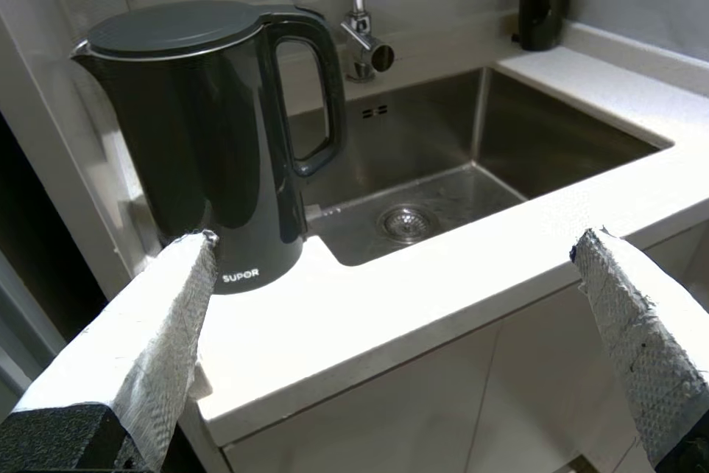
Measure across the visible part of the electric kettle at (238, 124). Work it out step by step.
Physical span ≈ 18.9 cm
Opposite edges: (138, 176), (339, 73)
Span in the image = √((339 − 138)² + (176 − 73)²) = 226 px
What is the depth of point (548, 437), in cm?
86.3
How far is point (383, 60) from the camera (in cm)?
78.1
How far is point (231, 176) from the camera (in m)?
0.380
